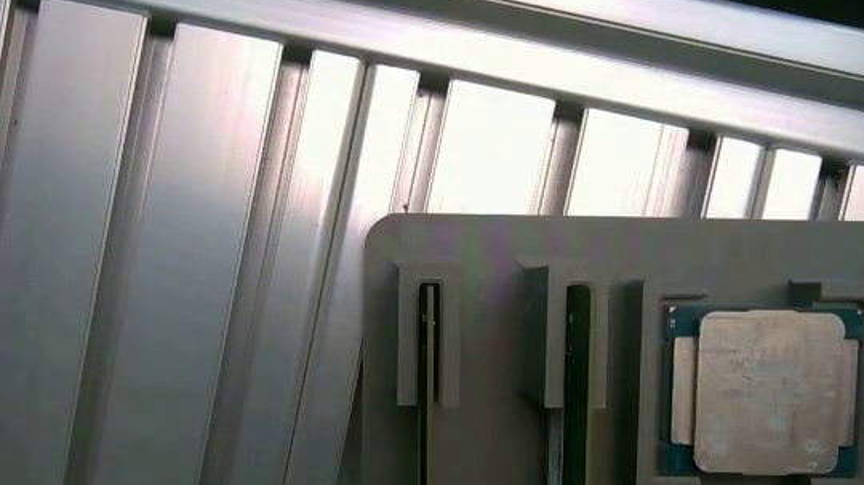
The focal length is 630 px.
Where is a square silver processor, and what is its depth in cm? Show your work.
Location: (773, 404)
Edges: (770, 474), (778, 311)
Span in pixels = sqrt((778 - 770)^2 + (474 - 311)^2) = 163 px
Real span ≈ 4.3 cm
Depth = focal length * real span / span in pixels = 630 * 4.3 / 163 = 16.6 cm
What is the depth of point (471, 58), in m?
0.180
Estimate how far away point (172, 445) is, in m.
0.184
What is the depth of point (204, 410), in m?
0.183
